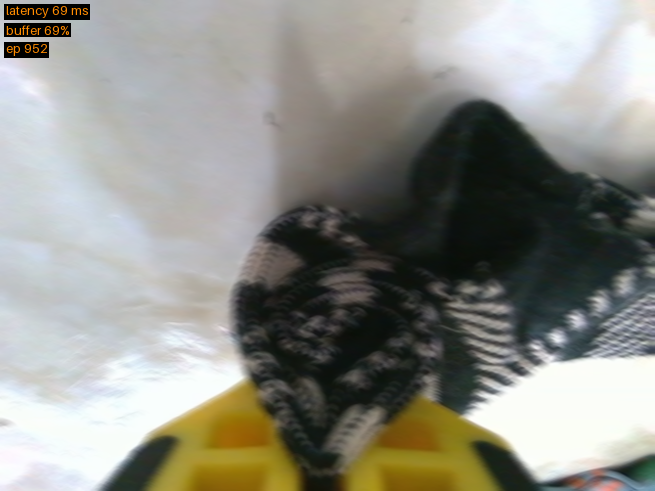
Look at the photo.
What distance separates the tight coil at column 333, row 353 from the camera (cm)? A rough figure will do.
8 cm.
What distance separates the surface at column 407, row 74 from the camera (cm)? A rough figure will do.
7 cm.
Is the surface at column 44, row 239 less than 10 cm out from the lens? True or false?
True.
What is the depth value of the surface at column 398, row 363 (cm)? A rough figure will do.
7 cm.
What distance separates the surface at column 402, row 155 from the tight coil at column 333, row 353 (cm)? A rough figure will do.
4 cm.
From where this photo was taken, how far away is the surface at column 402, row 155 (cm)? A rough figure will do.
8 cm.
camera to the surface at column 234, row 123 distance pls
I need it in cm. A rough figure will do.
7 cm.
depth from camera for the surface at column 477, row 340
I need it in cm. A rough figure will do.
9 cm.
